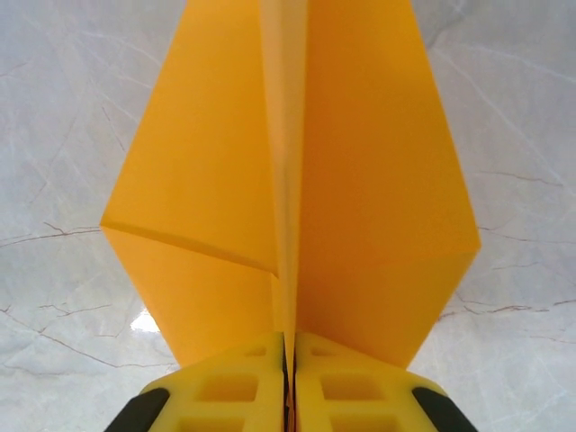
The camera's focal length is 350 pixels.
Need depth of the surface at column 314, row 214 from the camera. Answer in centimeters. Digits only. 10
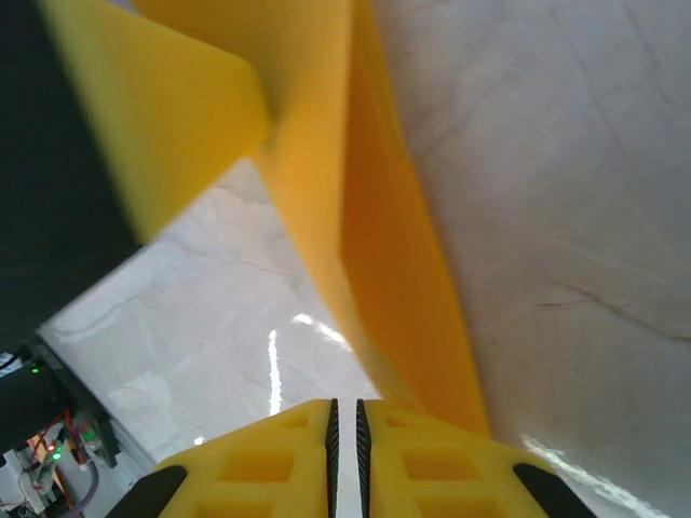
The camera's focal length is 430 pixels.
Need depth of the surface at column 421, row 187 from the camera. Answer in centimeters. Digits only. 8
